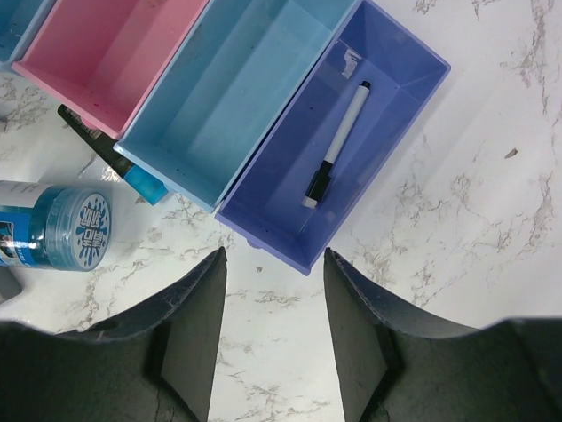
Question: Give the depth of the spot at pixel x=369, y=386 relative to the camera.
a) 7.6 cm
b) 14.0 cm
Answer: a

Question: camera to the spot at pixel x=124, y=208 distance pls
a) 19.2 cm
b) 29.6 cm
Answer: b

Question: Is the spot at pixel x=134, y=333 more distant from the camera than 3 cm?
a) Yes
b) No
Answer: a

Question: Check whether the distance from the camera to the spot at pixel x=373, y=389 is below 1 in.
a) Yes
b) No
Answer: b

